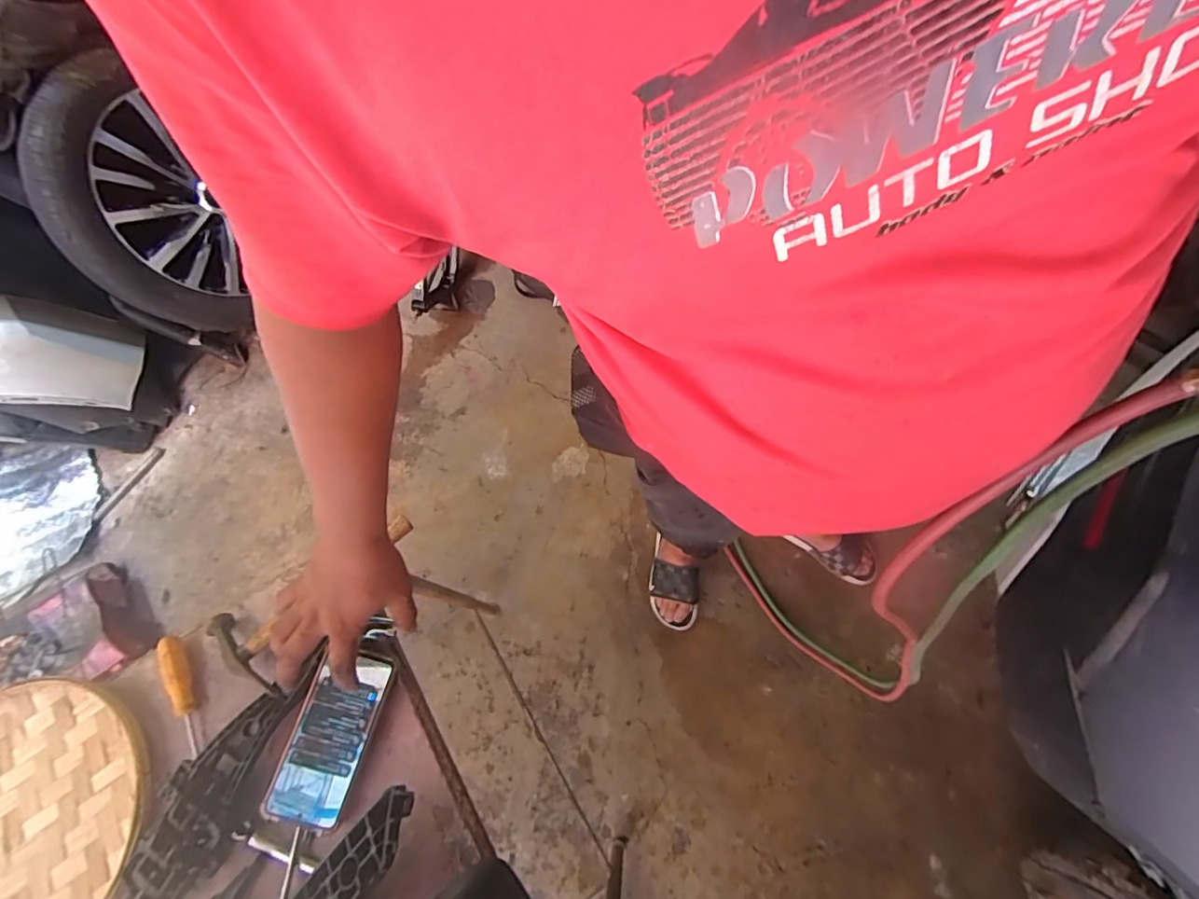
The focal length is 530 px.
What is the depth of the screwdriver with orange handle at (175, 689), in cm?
57.4
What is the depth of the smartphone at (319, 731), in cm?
53.8
